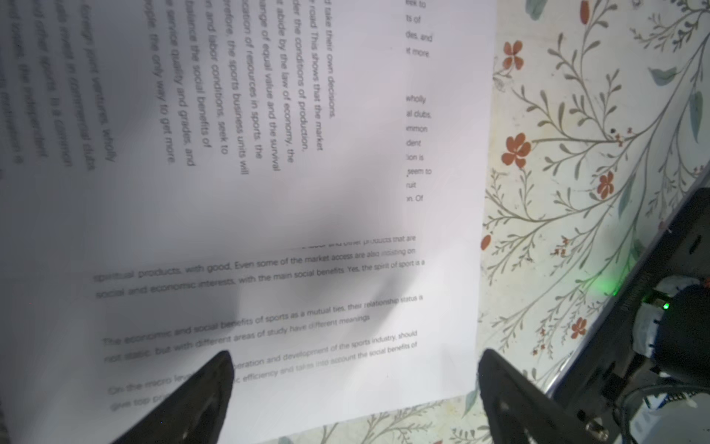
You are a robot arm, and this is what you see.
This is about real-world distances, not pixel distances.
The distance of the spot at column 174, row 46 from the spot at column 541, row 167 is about 7.4 in.
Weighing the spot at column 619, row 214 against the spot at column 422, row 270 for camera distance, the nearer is the spot at column 422, row 270.
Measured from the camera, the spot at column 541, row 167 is 5.8 in away.
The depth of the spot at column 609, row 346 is 6.8 in.
